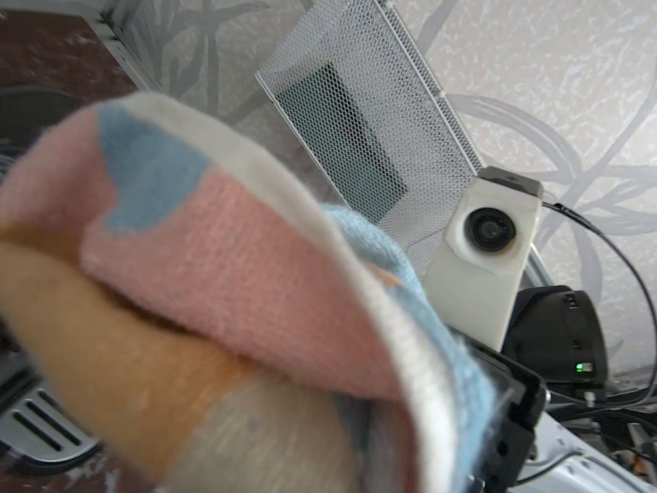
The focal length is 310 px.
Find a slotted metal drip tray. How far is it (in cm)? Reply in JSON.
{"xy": [34, 426], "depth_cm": 25.7}
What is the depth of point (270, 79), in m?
0.42
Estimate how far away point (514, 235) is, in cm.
13.5
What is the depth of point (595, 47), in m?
0.40
